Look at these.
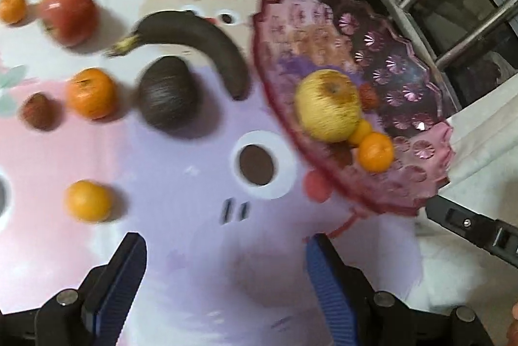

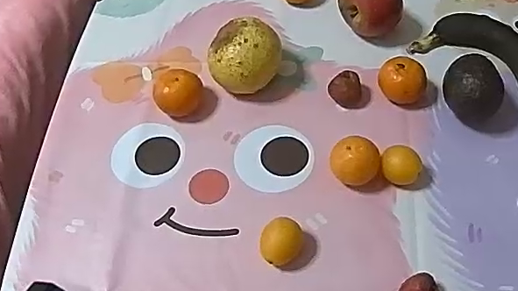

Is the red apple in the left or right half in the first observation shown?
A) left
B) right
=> A) left
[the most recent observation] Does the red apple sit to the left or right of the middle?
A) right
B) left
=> A) right
